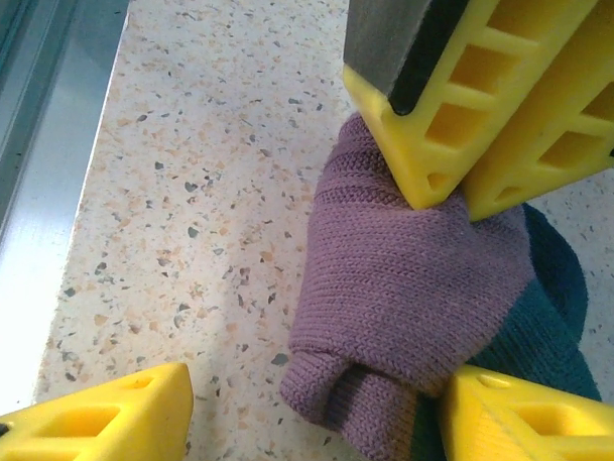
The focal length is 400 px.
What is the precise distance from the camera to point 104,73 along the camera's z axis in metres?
0.162

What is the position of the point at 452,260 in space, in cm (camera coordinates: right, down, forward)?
(3.3, 0.7, 8.9)

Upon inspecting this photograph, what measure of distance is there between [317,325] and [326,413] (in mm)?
20

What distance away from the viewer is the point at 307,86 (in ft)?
0.546

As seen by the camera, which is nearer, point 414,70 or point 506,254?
point 414,70

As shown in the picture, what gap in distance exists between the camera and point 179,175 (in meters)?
0.132

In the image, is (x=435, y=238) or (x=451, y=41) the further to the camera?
(x=435, y=238)

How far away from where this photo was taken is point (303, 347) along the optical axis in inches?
3.58

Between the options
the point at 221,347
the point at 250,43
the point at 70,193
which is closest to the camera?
the point at 221,347

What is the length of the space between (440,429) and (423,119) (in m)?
0.068

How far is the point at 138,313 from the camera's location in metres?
0.110

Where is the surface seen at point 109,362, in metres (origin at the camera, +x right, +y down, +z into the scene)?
(-0.052, 0.035, 0.103)

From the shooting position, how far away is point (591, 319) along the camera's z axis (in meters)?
0.155

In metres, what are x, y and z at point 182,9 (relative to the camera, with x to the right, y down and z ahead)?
(-0.052, -0.093, 0.166)

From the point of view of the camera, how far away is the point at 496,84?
0.235 feet

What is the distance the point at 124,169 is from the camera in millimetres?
128

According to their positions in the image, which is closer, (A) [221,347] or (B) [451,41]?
(B) [451,41]

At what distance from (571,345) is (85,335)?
12.0 cm

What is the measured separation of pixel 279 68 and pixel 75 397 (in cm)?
14.0

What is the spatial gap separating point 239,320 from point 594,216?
0.555 ft

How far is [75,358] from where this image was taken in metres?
0.101

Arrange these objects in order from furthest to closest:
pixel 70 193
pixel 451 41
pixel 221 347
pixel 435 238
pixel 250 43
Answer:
pixel 250 43, pixel 70 193, pixel 221 347, pixel 435 238, pixel 451 41

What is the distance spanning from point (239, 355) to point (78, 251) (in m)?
0.055
